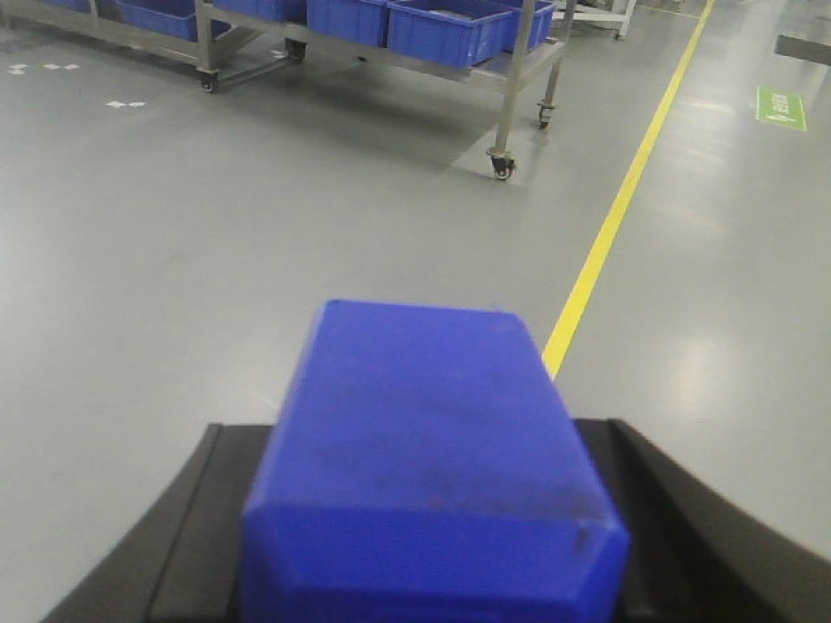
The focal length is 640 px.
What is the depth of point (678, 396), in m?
1.598
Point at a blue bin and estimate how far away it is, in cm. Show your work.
Position in the image: (443, 38)
Edges: (388, 33), (505, 33)
Span in pixels = 505 − 388 = 117 px
Real span ≈ 46.8 cm
Distance from the camera = focal length × real span / span in pixels = 640 × 46.8 / 117 = 256.0 cm
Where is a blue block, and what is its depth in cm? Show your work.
Position in the image: (429, 489)
Edges: (261, 462), (591, 462)
Span in pixels = 591 − 261 = 330 px
Real span ≈ 4.2 cm
Distance from the camera = focal length × real span / span in pixels = 640 × 4.2 / 330 = 8.1 cm
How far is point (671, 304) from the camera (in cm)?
193.4
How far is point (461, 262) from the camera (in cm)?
200.7
